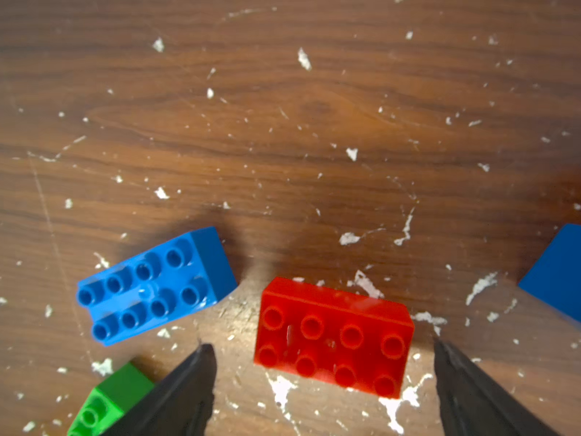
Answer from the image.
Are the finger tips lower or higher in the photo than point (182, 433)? Higher
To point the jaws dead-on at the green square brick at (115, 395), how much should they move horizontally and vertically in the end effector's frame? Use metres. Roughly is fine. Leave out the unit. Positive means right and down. [-0.10, 0.04]
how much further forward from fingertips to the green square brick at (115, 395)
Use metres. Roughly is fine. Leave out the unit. 0.01
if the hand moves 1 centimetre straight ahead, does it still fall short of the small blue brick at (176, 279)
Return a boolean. True
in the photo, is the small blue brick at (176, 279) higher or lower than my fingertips Higher
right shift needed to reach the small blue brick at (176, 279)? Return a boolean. False
